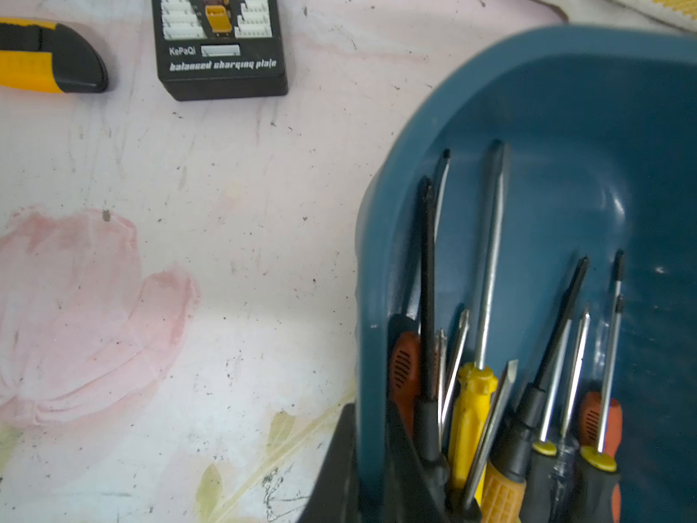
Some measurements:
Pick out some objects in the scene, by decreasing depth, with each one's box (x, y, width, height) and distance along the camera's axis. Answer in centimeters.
yellow screwdriver: [448, 142, 63, 363], 13.5 cm
black screwdriver: [413, 178, 36, 333], 11.2 cm

